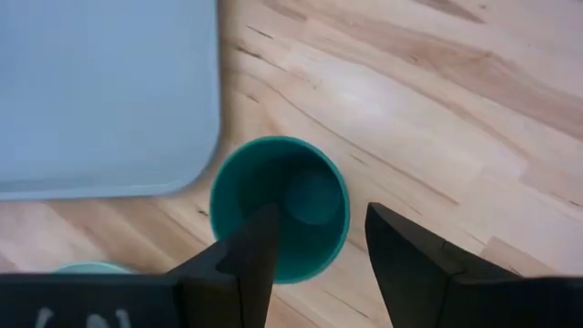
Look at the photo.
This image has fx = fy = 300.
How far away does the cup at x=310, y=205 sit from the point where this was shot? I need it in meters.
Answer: Close to 0.252 m.
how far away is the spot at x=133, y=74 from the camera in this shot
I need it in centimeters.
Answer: Depth: 30.8 cm.
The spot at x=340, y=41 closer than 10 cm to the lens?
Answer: No
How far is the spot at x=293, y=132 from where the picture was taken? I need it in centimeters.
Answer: It's 26.2 cm away.
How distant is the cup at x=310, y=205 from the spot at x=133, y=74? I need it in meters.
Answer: It's about 0.230 m.
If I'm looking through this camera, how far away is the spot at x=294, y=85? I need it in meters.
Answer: Roughly 0.263 m.
